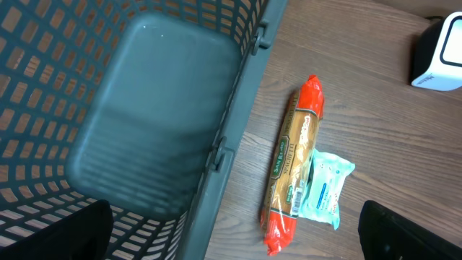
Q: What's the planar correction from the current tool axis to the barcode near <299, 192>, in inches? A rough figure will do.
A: right by 4 / down by 8
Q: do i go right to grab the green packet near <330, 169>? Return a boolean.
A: true
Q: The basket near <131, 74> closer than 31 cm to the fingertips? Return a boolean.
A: false
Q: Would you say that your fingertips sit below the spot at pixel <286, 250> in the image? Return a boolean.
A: false
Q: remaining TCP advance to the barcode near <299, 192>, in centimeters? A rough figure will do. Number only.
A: 23
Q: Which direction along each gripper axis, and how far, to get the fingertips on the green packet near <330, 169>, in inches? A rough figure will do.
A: right by 7 / down by 7 / forward by 11
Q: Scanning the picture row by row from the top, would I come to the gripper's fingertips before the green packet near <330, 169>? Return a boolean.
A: false
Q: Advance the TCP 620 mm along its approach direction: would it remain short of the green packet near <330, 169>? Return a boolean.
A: false
